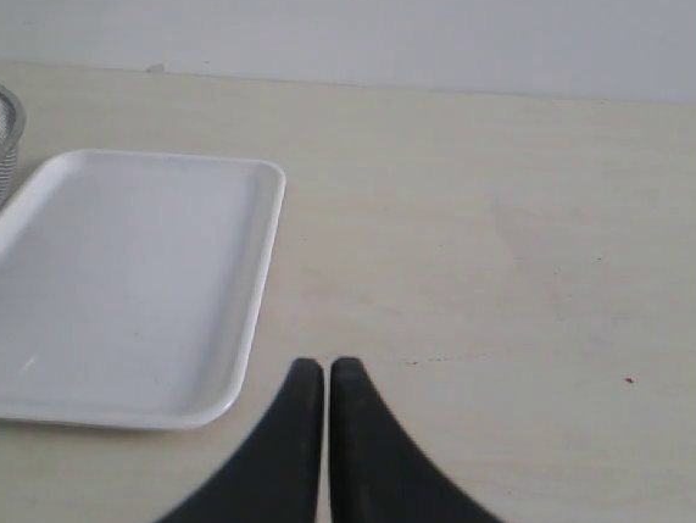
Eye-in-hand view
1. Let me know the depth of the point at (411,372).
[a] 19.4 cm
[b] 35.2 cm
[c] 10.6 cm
b
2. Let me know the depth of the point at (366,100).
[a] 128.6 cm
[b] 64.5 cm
b
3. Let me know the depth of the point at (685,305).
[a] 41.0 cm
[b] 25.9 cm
a
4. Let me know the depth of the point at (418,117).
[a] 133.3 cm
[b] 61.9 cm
b
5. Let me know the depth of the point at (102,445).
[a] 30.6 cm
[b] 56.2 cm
a
